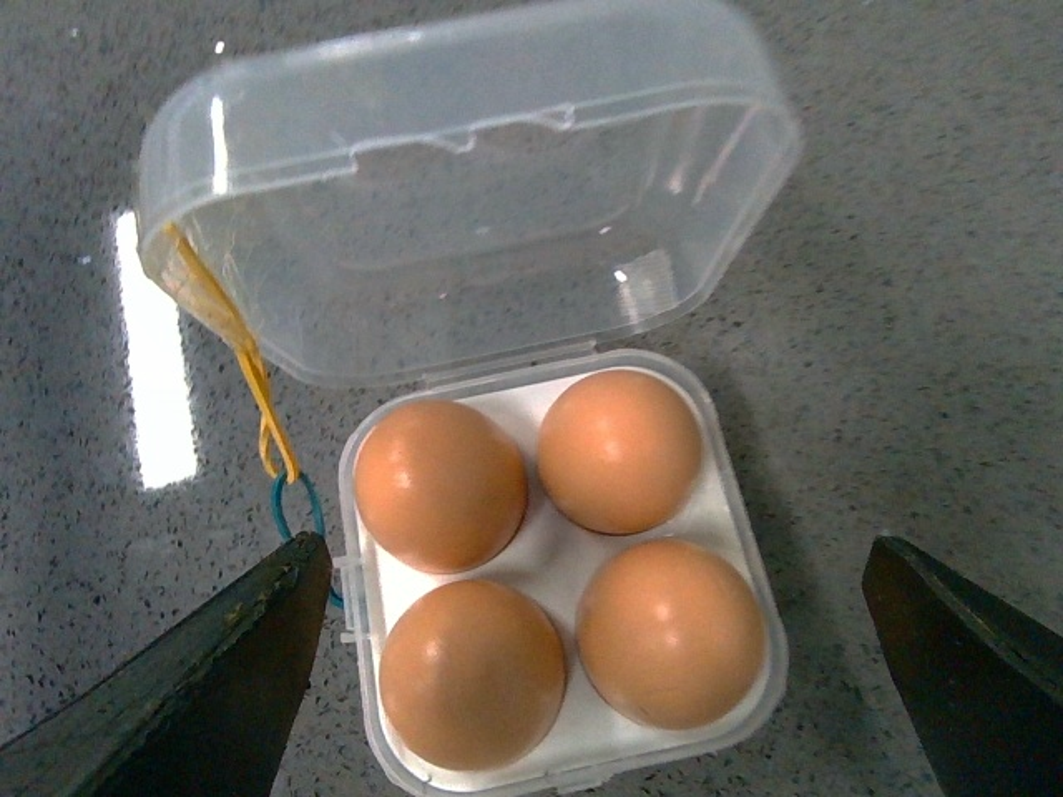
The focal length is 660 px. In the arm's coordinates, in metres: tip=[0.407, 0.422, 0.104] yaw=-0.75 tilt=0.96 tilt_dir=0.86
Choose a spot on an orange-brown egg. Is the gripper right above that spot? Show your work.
Orange-brown egg: at (442, 480)
Spot straight below the gripper: (575, 609)
Error right in the picture ≈ -0.030 m
Error up in the picture ≈ 0.024 m
Picture right, in the arm's axes = (cos(yaw), sin(yaw)) = (cos(-0.75), sin(-0.75)) = (0.732, -0.682)
Picture up, in the arm's axes = (-sin(yaw), cos(yaw)) = (0.682, 0.732)
Move = error right × picture right + error up × picture up = -0.030 × (0.732, -0.682) + 0.024 × (0.682, 0.732) = (-0.006, 0.038) m
Goal = tip + move = (0.407, 0.422) + (-0.006, 0.038) = (0.401, 0.460) m
Distance to move = √((-0.006)² + 0.038²) = 0.038 m
Lined up (within 0.02 m)? 0.038 ≥ 0.02, so no
